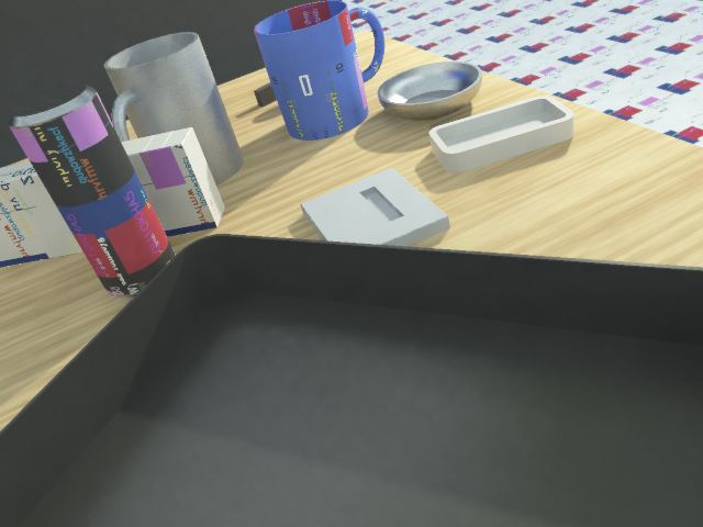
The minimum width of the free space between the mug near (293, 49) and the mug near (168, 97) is 0.047 meters.
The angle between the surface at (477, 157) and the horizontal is 90 degrees.
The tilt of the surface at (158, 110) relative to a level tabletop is 90 degrees.
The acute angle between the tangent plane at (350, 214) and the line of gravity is 90 degrees.
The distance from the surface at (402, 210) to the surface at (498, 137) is 0.099 meters.
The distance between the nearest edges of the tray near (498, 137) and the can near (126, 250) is 0.207 meters.
